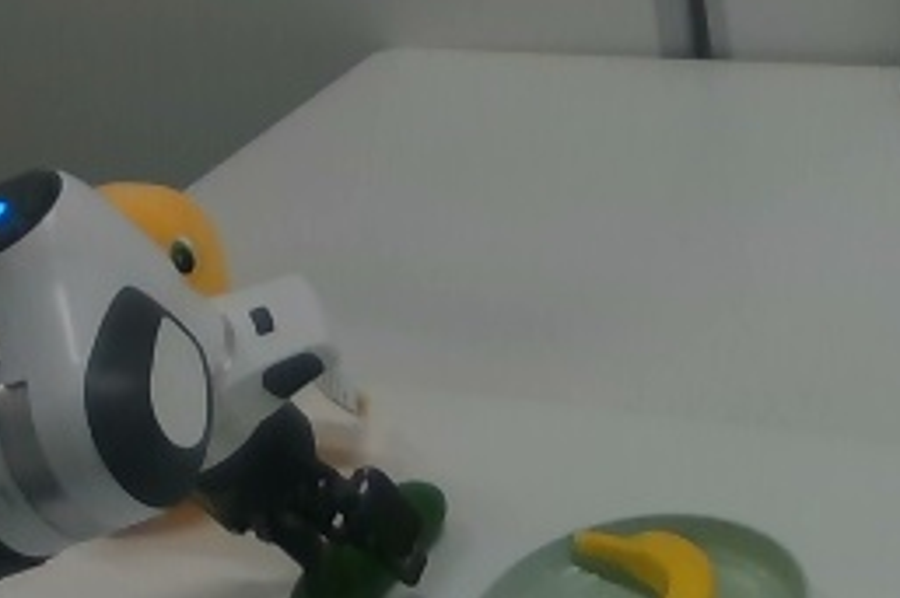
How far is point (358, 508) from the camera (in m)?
1.189
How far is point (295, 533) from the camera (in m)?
1.306
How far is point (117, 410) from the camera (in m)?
0.996
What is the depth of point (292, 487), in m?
1.189
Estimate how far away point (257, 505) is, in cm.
118.4
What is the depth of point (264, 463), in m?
1.168
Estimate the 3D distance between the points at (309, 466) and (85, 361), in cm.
21.1
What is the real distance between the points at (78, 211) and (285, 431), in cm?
19.2
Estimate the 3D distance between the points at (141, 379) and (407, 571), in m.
0.296
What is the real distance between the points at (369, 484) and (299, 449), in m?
0.043
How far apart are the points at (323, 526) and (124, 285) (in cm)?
22.4
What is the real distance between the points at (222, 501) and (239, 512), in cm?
1.2
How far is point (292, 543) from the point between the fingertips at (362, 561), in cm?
4.4
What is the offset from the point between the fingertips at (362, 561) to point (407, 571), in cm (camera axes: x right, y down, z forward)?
3.2, 0.6, -3.4
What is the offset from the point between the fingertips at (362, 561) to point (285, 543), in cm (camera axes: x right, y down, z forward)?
-4.7, -1.1, -0.4
